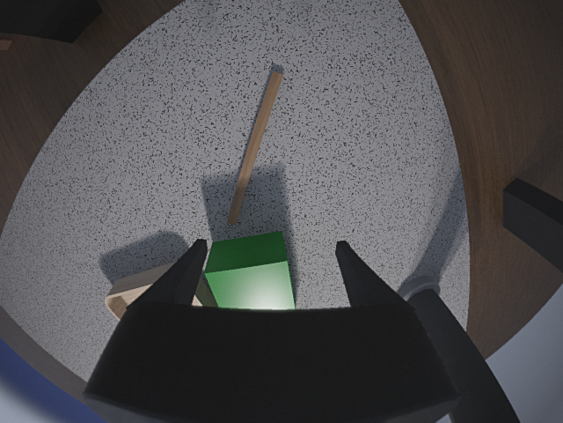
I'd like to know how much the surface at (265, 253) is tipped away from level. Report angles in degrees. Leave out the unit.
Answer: 90
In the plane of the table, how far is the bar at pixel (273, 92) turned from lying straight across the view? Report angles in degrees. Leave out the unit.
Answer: 71
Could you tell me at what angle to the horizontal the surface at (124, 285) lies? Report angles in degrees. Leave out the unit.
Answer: 90
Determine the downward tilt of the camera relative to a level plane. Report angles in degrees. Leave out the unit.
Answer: 65
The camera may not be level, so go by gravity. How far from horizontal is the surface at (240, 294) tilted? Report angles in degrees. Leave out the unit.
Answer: 0
